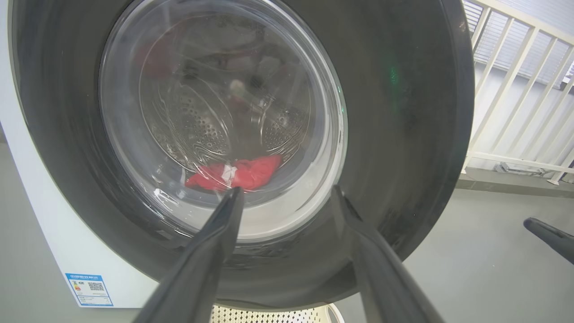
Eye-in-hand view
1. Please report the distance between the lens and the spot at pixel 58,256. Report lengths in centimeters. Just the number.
38
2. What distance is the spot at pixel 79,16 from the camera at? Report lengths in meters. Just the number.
0.22
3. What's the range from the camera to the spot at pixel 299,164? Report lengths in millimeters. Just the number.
383
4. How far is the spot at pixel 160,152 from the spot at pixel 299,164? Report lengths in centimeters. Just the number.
24
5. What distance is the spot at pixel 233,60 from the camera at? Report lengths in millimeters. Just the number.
321
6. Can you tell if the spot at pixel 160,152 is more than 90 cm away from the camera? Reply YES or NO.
NO.
